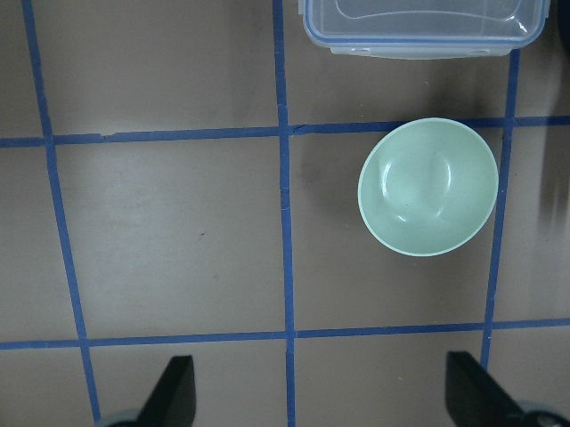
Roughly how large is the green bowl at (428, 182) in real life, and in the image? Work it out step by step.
Actual size ≈ 13.3 cm
Opposite edges: (358, 187), (497, 187)
Apparent size = 497 − 358 = 139 px
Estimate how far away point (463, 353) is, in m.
0.140
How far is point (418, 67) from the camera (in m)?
0.424
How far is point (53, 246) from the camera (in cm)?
46.2
